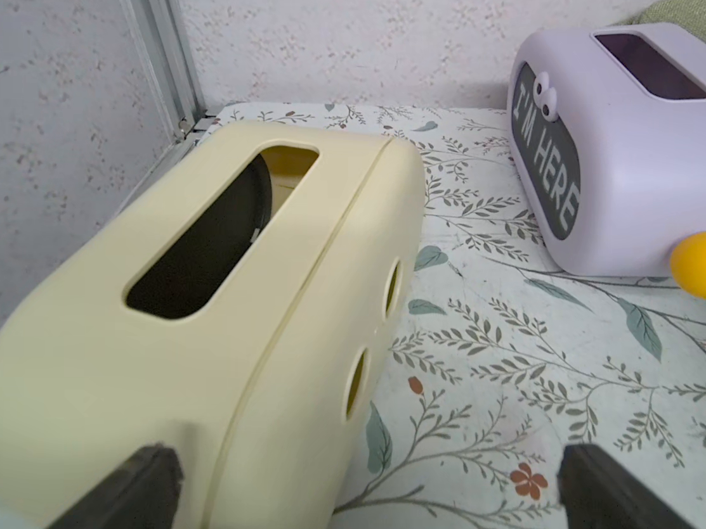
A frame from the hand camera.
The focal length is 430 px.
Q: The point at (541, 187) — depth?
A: around 27.9 centimeters
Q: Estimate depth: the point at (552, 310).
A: around 24.3 centimeters
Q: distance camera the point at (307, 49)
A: around 43.3 centimeters
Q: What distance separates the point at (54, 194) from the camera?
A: around 34.4 centimeters
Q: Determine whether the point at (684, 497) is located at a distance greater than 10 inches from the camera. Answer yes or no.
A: no
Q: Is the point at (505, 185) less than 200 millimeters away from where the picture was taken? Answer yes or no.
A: no
